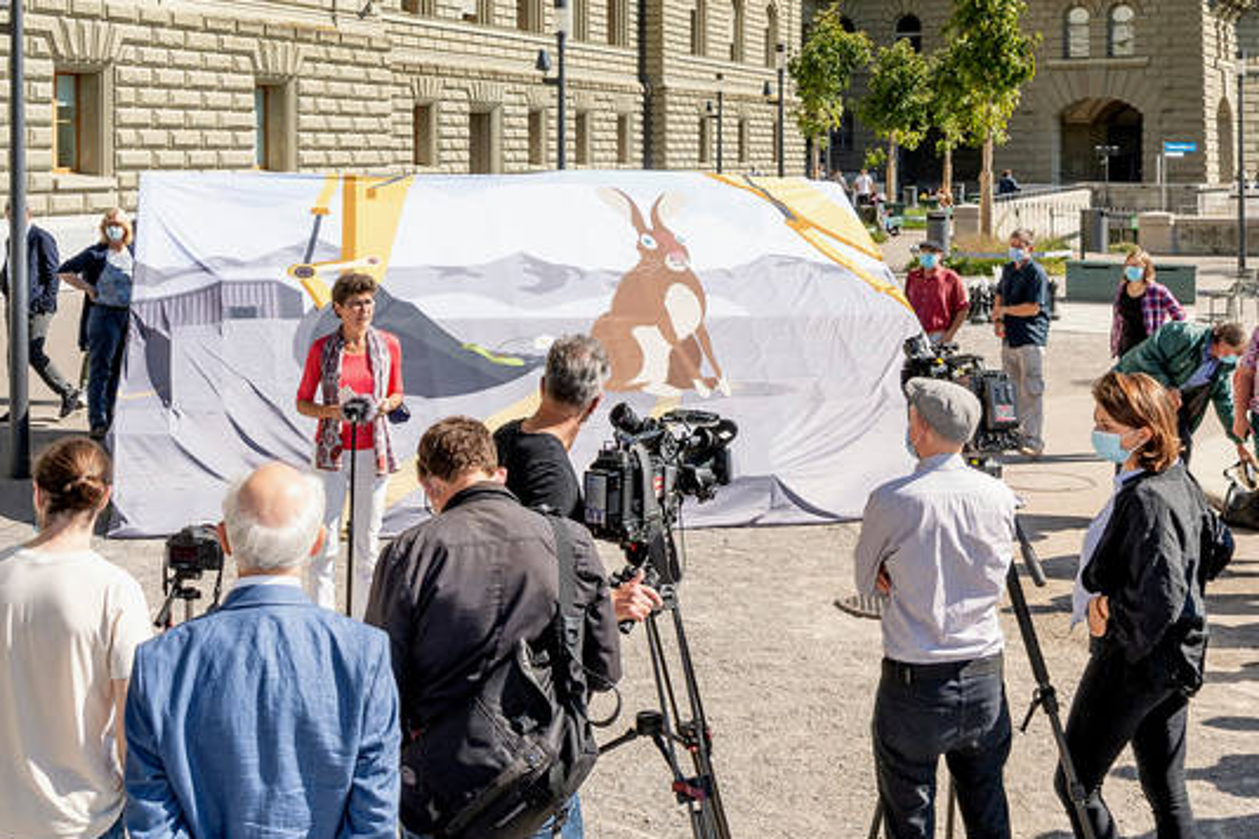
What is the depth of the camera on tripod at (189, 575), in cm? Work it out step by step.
Edges: (198, 524), (185, 621)
Real size ≈ 30.1 cm
Size in pixels = √((198 - 185)² + (621 - 524)²) = 98 px
Focal length ≈ 1730 px
Distance from the camera = focal length × real size / size in pixels = 1730 × 30.1 / 98 = 531.4 cm
